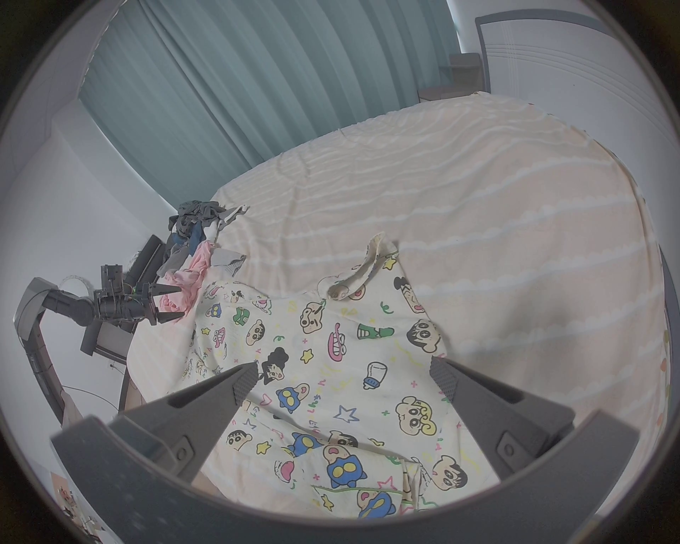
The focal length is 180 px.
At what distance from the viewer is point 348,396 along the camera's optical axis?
0.182 m

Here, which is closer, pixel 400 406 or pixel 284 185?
pixel 400 406

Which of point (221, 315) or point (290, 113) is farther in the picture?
point (290, 113)

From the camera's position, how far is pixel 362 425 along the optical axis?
161 mm

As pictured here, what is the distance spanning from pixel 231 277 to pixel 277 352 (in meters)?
0.287

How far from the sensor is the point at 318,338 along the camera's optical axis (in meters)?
0.264

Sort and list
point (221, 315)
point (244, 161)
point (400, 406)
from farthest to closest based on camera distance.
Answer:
point (244, 161) → point (221, 315) → point (400, 406)

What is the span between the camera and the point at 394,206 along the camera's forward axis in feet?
1.148

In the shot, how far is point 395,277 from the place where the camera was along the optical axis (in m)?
0.253

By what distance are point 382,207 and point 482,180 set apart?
198mm

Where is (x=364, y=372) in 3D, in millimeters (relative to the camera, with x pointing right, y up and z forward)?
(29, -116, 196)

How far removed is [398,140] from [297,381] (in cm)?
68.5

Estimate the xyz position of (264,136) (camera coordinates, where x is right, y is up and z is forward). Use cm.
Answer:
(-58.4, 105.4, 117.0)

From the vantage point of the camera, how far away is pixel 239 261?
0.473m

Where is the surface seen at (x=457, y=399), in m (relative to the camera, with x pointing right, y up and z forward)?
(0.053, -0.057, 0.063)

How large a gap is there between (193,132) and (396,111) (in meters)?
1.624

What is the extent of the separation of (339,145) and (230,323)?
0.775 m

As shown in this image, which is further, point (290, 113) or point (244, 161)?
point (244, 161)

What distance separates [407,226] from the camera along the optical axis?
12.10 inches

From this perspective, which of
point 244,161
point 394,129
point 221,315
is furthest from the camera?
point 244,161

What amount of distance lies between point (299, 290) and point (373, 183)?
0.310m

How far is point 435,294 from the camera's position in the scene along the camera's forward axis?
22.8cm

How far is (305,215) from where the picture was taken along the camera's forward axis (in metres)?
0.465
